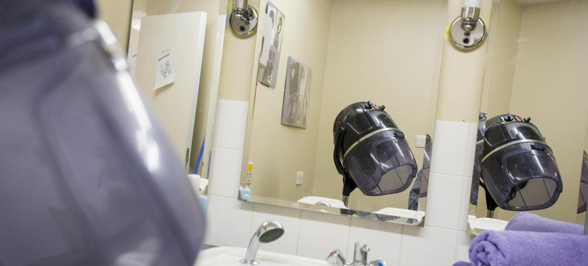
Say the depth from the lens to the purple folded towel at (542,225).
237.5 centimeters
